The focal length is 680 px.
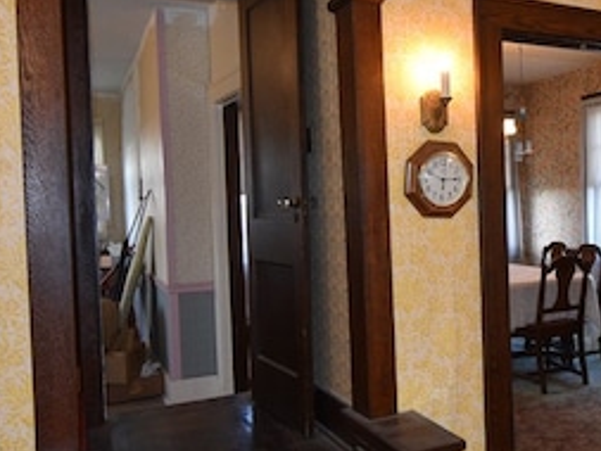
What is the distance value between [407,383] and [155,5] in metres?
3.65

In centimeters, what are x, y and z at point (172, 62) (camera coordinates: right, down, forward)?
(-85, -116, 510)

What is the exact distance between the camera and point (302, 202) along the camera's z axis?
314cm

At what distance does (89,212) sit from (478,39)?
1.88 m

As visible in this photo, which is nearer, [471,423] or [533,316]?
[471,423]

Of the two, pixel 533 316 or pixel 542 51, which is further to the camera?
pixel 542 51

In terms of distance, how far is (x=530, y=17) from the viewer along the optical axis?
2.97 metres

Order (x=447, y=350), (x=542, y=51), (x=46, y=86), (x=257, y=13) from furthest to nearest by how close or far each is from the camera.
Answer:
(x=542, y=51)
(x=257, y=13)
(x=447, y=350)
(x=46, y=86)

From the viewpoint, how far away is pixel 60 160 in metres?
2.42

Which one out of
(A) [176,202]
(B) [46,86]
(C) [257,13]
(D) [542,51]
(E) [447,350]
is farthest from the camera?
(D) [542,51]

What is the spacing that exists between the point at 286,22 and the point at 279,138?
1.79ft

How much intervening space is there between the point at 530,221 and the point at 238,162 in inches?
195

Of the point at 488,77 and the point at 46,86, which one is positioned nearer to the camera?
the point at 46,86

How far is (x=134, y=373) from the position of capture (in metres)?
5.62

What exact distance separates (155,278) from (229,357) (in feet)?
4.47

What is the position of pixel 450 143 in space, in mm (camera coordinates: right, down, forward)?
(654, -353, 2842)

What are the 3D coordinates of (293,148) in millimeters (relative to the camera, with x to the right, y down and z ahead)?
(-5, -358, 3199)

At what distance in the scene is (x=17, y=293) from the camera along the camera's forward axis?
243 centimetres

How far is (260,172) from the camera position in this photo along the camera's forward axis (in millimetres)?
3682

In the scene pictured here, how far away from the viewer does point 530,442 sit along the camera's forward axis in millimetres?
3950

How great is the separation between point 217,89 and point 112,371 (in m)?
2.31

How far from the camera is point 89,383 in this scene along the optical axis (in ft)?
11.4

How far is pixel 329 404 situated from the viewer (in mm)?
3176
